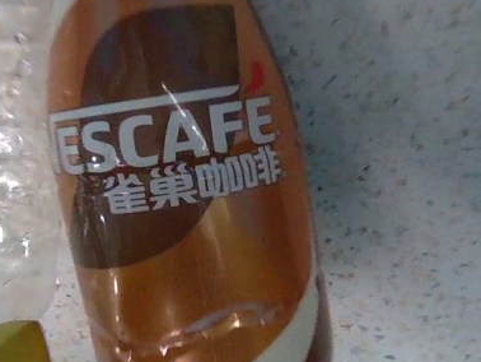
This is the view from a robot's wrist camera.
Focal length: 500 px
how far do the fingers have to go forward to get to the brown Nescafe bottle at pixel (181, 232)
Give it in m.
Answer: 0.010 m.
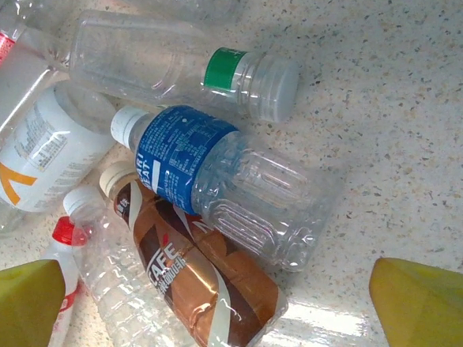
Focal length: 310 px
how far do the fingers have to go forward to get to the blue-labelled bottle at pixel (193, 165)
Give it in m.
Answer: 0.088 m.
